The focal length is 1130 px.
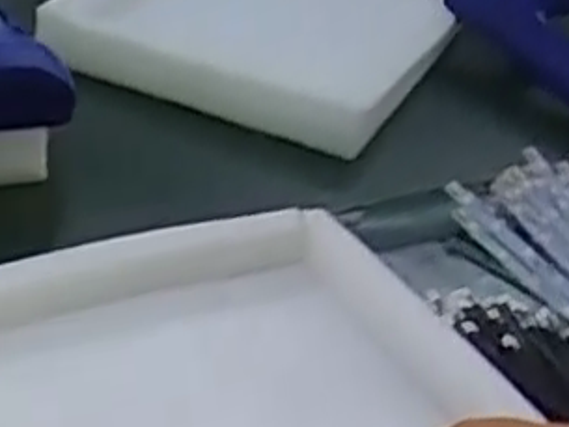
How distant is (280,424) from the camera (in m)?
0.611

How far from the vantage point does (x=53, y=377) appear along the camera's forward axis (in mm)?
585

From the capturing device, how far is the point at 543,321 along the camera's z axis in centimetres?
69.5

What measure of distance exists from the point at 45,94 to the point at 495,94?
0.491 meters

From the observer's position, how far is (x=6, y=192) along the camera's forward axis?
0.769 meters

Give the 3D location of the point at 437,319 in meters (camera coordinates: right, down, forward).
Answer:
(0.086, 0.061, 0.659)

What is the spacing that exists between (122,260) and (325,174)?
10.84 inches

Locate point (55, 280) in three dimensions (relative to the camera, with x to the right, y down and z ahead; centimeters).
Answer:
(-12.4, 3.7, 60.3)

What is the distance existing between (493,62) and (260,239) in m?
0.483

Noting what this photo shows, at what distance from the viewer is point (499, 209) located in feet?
2.612

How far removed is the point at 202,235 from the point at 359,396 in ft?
0.417

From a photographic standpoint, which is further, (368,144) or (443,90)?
(443,90)

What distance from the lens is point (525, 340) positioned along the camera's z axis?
2.195ft

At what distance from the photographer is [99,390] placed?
59.4 cm

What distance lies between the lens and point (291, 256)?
0.683 metres

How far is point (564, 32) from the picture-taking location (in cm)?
110.8

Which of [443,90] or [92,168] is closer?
[92,168]

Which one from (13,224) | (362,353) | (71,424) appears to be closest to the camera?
(71,424)

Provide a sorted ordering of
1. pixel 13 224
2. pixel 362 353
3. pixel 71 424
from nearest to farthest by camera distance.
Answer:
pixel 71 424
pixel 362 353
pixel 13 224

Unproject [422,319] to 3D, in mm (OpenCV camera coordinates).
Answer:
(78, 61, 660)

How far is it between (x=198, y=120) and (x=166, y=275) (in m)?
0.273

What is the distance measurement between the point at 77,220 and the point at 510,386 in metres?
0.326

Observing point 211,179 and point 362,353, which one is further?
point 211,179
